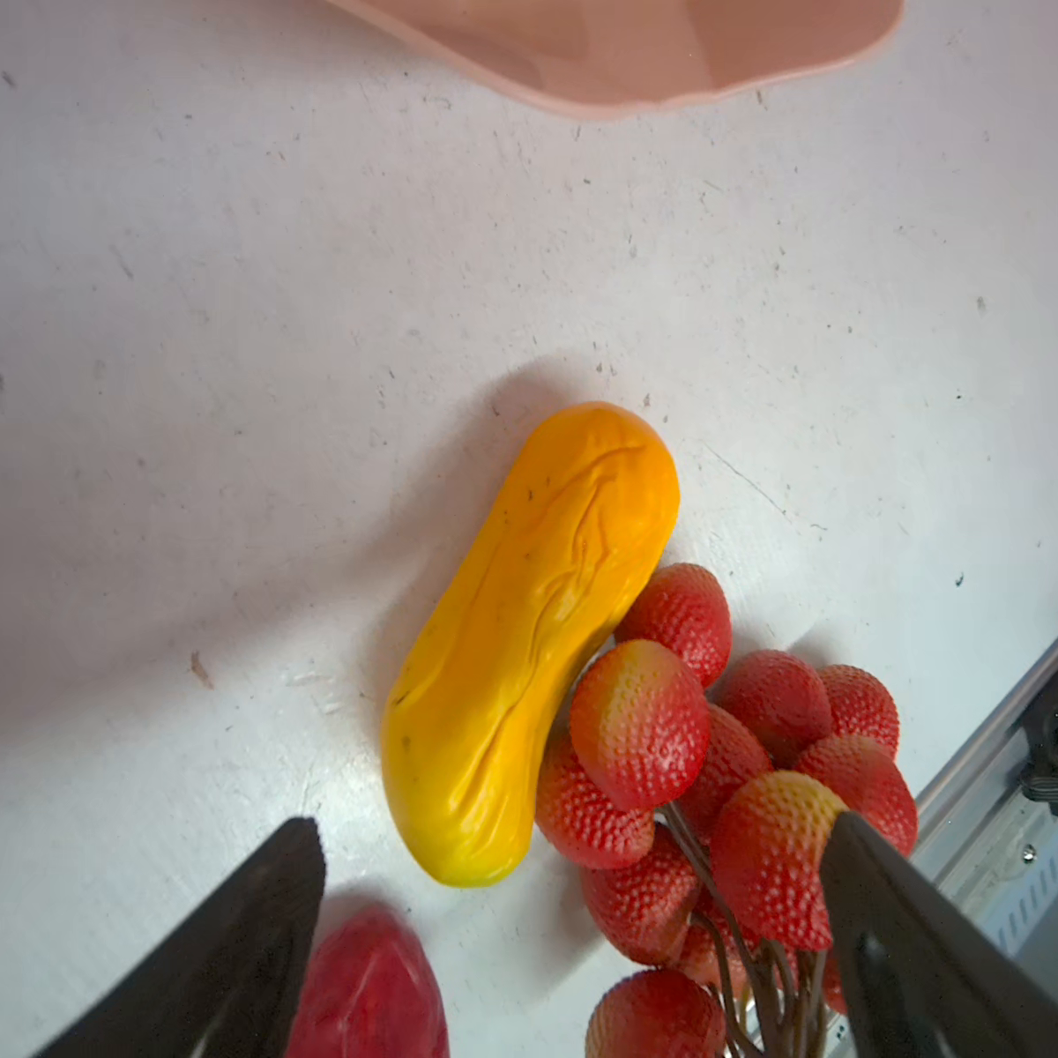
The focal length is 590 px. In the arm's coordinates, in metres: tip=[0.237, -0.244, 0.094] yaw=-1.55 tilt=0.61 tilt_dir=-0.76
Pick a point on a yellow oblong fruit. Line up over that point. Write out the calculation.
Yellow oblong fruit: at (532, 640)
Where the gripper would land: (466, 749)
Offset right in the picture ≈ 0.015 m
Offset up in the picture ≈ 0.022 m
Picture right, in the arm's axes = (cos(yaw), sin(yaw)) = (cos(-1.55), sin(-1.55)) = (0.021, -1.000)
Picture up, in the arm's axes = (-sin(yaw), cos(yaw)) = (1.000, 0.021)
Move = offset right × picture right + offset up × picture up = 0.015 × (0.021, -1.000) + 0.022 × (1.000, 0.021) = (0.022, -0.015) m
Target = tip + move = (0.237, -0.244) + (0.022, -0.015) = (0.259, -0.259) m
Distance to move = √(0.022² + (-0.015)²) = 0.027 m
Lined up before the move (within 0.02 m)? 0.027 ≥ 0.02, so no
